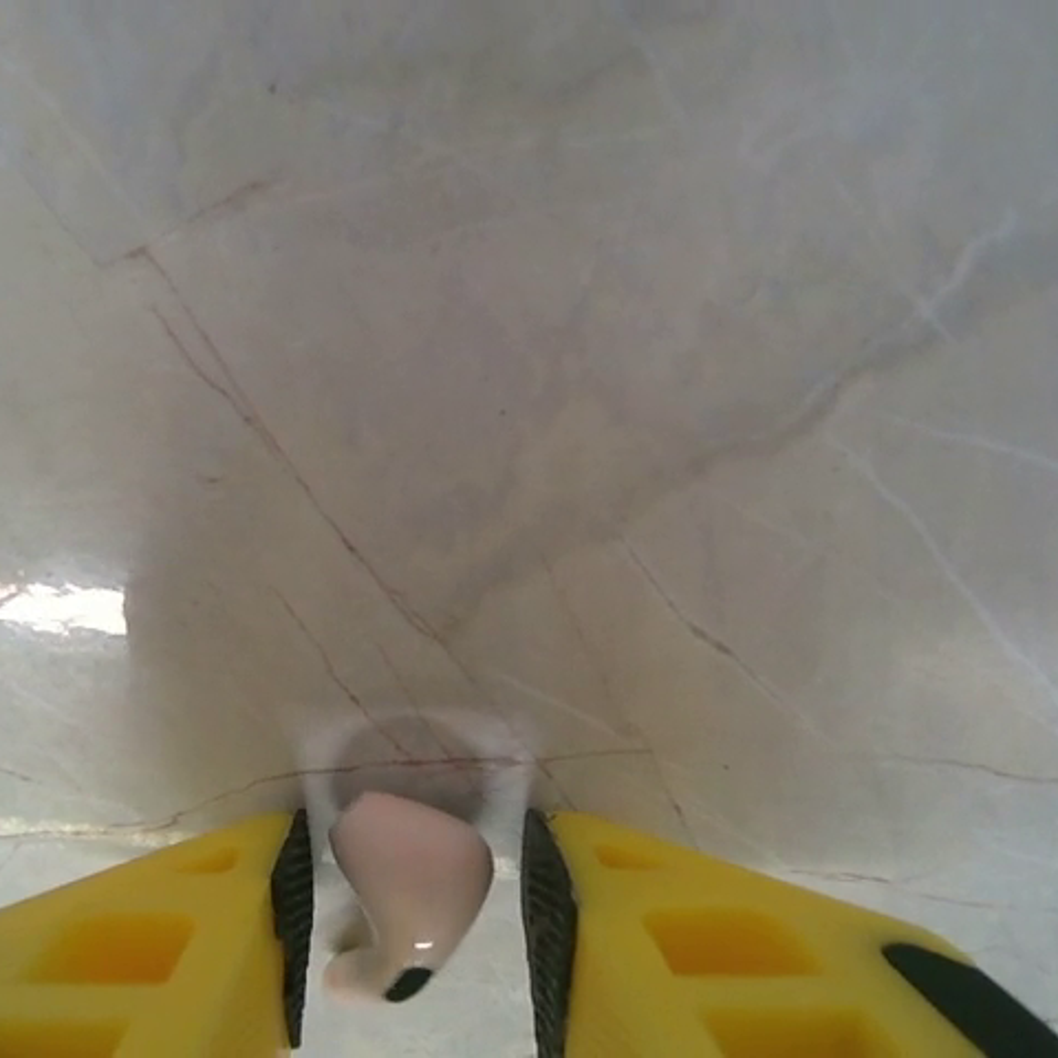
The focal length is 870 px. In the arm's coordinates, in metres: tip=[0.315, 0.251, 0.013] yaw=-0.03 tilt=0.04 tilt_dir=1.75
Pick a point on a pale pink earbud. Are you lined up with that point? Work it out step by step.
Pale pink earbud: pixel (415, 865)
Going straight down, the gripper lands at: (415, 858)
Gap right in the picture ≈ 0.000 m
Gap up in the picture ≈ 0.004 m
Picture right, in the arm's axes = (cos(yaw), sin(yaw)) = (cos(-0.03), sin(-0.03)) = (1.000, -0.030)
Picture up, in the arm's axes = (-sin(yaw), cos(yaw)) = (0.030, 1.000)
Move = gap right × picture right + gap up × picture up = 0.000 × (1.000, -0.030) + 0.004 × (0.030, 1.000) = (0.000, 0.004) m
Target = tip + move = (0.315, 0.251) + (0.000, 0.004) = (0.315, 0.255) m
Distance to move = √(0.000² + 0.004²) = 0.004 m
Lined up (within 0.02 m)? 0.004 < 0.02, so yes
